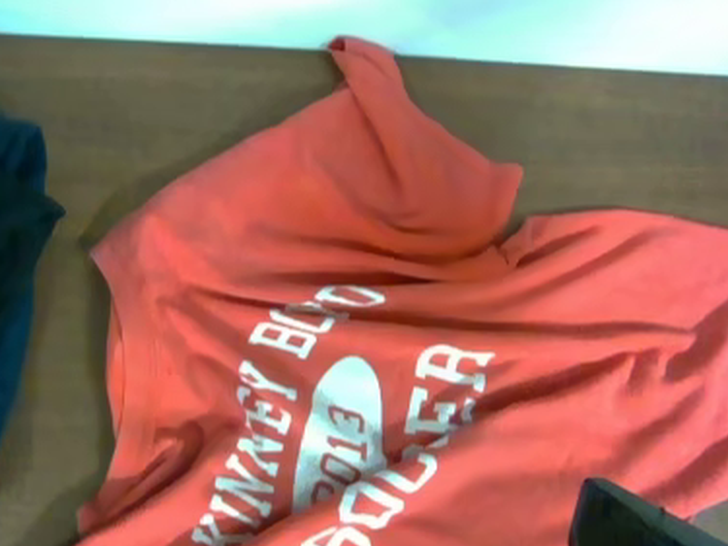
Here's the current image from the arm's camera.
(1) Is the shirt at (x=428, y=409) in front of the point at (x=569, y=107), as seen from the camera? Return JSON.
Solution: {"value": true}
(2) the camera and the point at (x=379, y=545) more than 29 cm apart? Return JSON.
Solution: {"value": true}
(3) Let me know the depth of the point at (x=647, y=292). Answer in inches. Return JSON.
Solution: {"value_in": 20.5}
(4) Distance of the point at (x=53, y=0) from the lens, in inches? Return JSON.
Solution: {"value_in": 15.8}
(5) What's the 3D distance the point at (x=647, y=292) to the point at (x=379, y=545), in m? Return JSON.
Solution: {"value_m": 0.284}
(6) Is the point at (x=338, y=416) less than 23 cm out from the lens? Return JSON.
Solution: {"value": false}
